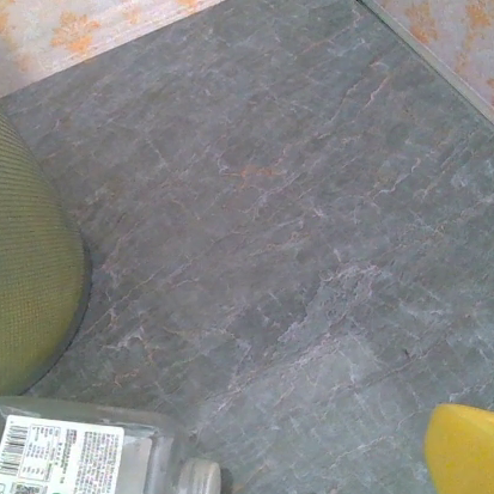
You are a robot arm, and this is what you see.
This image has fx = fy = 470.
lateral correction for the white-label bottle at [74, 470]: left
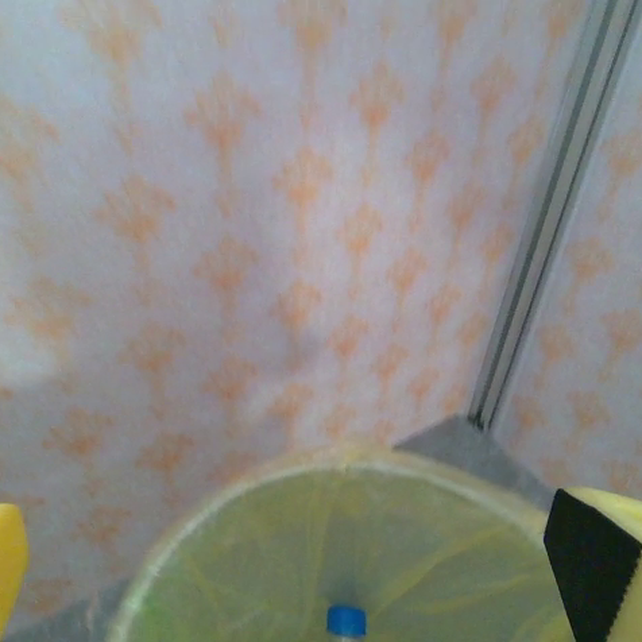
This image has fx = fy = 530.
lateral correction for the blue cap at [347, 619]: right
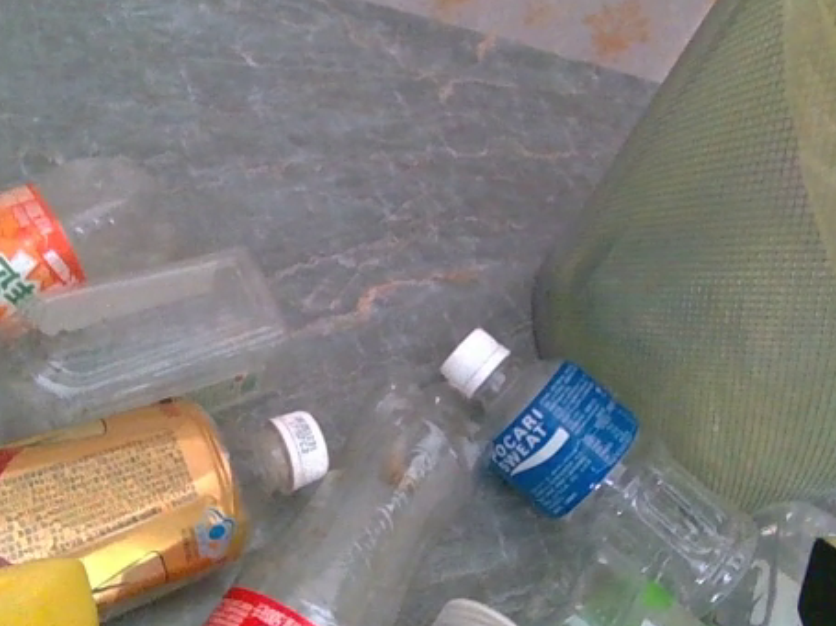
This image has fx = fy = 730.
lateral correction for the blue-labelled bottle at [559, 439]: right
